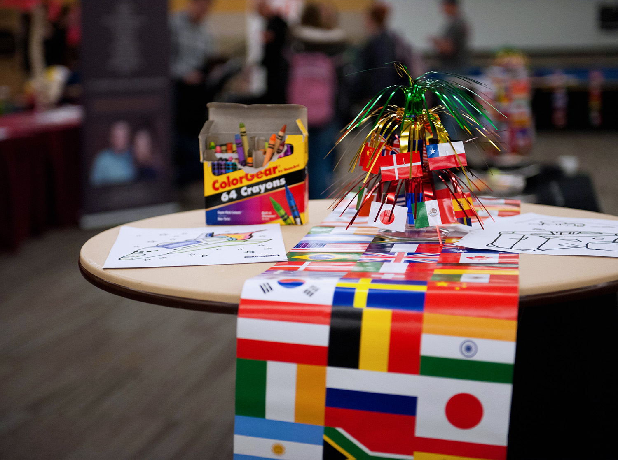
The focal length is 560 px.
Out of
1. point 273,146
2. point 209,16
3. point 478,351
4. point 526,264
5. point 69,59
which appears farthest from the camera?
point 209,16

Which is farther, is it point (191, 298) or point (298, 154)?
point (298, 154)

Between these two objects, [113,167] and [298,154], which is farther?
[113,167]

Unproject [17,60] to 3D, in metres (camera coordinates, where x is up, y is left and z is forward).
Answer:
(1.68, 2.89, 5.56)

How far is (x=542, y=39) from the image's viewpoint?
9.76 m

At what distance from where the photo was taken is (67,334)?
219 cm

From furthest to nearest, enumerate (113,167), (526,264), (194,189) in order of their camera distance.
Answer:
(194,189), (113,167), (526,264)

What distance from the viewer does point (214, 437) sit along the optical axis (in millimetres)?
1566

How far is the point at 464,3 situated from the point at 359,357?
1061 centimetres

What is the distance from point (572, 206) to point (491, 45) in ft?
29.0

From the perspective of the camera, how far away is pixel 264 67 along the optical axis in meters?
3.56

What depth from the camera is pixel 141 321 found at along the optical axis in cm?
234

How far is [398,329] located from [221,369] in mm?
1374

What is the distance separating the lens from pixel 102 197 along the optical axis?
11.9 feet

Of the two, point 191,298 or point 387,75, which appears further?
point 387,75

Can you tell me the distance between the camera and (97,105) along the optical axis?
3.49 meters

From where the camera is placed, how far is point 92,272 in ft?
2.74

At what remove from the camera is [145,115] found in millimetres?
3744

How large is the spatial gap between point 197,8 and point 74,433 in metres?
3.54

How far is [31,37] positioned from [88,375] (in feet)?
13.1

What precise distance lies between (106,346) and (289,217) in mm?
1327

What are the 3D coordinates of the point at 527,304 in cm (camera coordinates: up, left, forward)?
(-9, -27, 69)

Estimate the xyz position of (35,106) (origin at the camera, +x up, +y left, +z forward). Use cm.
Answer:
(92, 203, 415)
